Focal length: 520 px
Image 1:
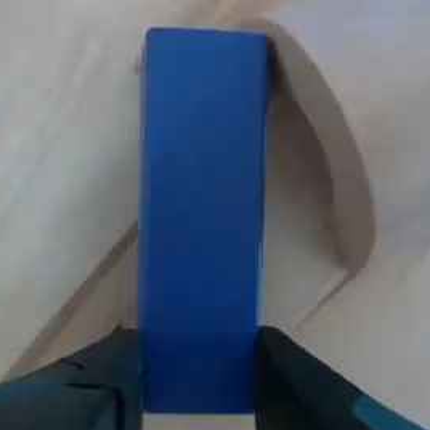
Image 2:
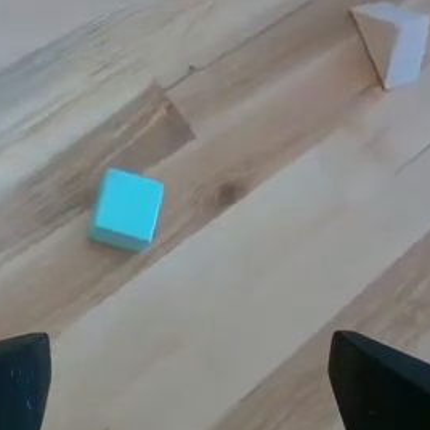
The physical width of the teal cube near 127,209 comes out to 0.032 m.
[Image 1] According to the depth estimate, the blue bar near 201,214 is 0.097 m from the camera.
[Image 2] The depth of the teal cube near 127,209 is 0.251 m.
